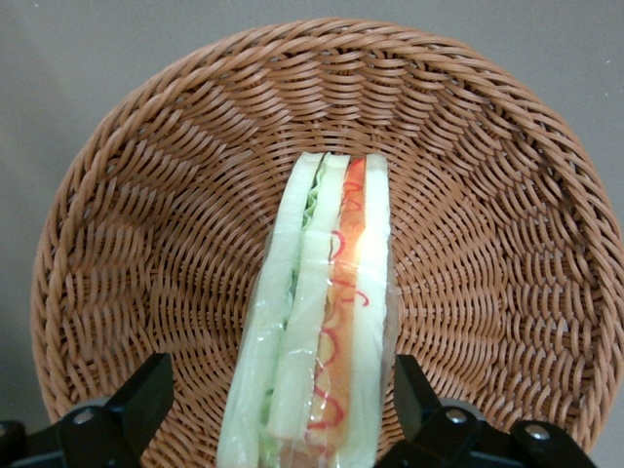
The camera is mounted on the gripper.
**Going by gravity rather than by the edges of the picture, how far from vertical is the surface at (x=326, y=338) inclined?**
about 44°

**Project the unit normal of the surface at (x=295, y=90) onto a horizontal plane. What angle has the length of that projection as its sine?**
about 58°

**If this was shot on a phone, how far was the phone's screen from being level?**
about 6°

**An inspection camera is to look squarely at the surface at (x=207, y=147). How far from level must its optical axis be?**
about 39°

